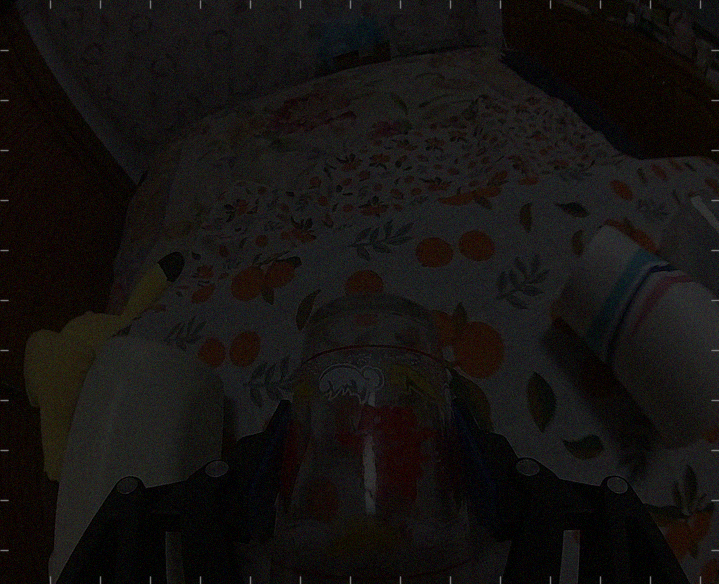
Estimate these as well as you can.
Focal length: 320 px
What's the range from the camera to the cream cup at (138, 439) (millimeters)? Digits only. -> 87
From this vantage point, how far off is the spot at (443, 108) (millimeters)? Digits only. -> 717
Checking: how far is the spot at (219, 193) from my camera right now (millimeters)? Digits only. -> 690
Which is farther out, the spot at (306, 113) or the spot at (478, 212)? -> spot at (306, 113)
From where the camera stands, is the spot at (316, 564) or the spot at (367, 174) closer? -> spot at (316, 564)
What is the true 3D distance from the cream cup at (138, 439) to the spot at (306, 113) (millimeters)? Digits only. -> 970
